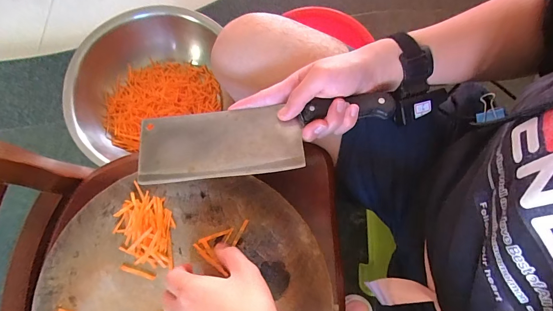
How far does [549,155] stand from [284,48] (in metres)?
0.282

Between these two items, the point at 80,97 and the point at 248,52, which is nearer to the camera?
the point at 248,52

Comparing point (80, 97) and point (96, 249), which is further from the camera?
point (80, 97)

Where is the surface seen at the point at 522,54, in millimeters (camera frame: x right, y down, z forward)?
(288, -118, 349)

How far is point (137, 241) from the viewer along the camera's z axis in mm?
350

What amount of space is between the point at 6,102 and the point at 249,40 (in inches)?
36.06

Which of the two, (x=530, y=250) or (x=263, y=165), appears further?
(x=263, y=165)

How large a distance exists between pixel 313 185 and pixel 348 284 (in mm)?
506

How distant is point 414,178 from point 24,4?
4.419 ft

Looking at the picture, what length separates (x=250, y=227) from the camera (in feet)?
1.200

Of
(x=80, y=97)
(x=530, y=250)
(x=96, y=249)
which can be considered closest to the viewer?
(x=530, y=250)

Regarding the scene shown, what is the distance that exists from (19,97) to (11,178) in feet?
2.480

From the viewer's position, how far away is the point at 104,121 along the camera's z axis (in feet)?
2.111

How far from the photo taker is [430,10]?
1.081 meters

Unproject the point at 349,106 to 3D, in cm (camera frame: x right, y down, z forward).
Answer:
(8.1, -5.4, 33.3)

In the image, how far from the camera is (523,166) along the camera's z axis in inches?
8.75

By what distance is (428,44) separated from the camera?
1.158 ft

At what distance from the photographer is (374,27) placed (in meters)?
1.072

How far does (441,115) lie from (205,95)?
48.3cm

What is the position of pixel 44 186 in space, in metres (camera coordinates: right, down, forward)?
(-0.292, 0.039, 0.375)

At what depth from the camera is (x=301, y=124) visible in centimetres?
34.4

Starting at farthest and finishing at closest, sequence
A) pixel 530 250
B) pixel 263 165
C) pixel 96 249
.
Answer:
1. pixel 96 249
2. pixel 263 165
3. pixel 530 250

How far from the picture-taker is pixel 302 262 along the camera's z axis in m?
0.361
